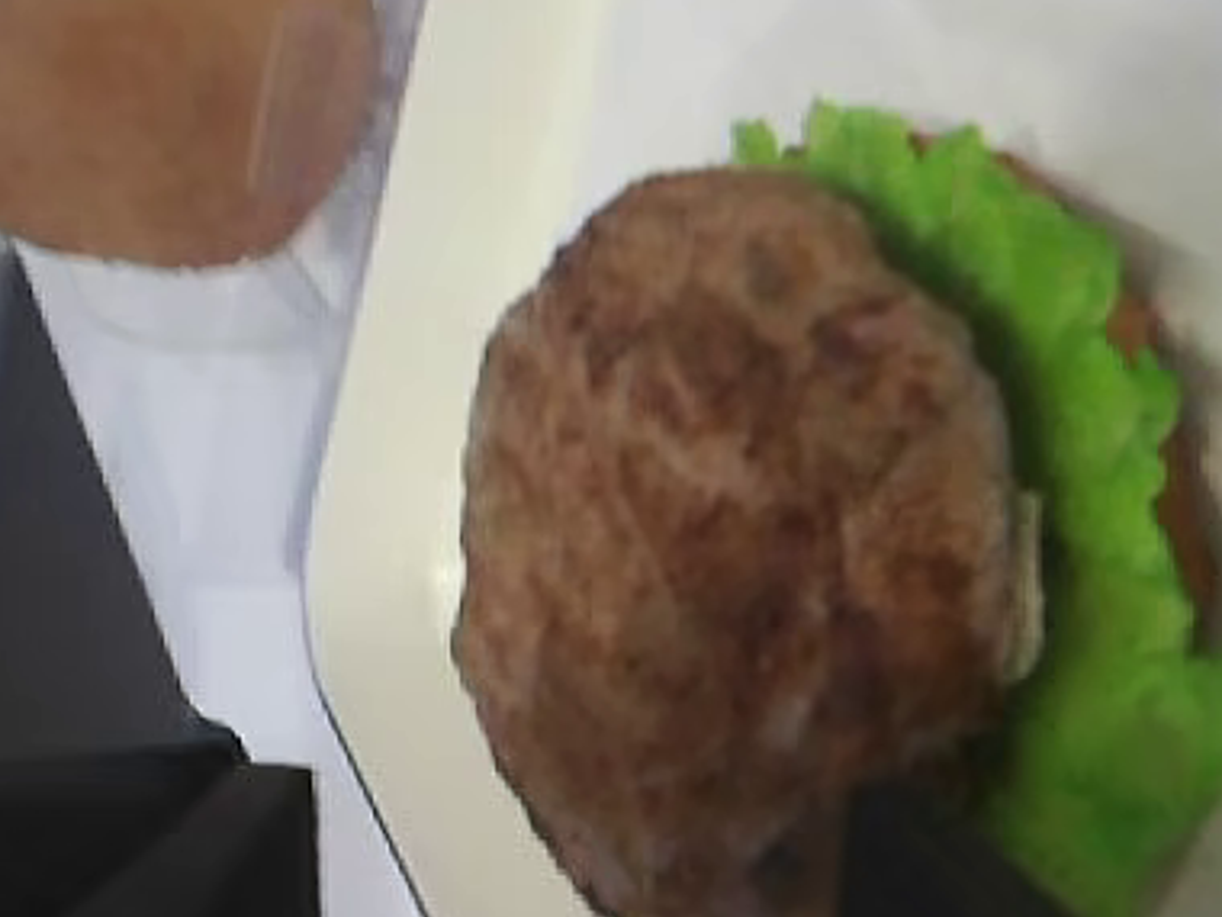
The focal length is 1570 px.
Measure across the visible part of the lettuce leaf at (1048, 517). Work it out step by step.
Real size ≈ 8.0 cm
Opposite edges: (899, 117), (1176, 862)
Size in the image = √((1176 − 899)² + (862 − 117)²) = 795 px
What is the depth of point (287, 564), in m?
0.411
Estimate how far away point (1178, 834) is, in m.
0.140
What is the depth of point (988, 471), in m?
0.138
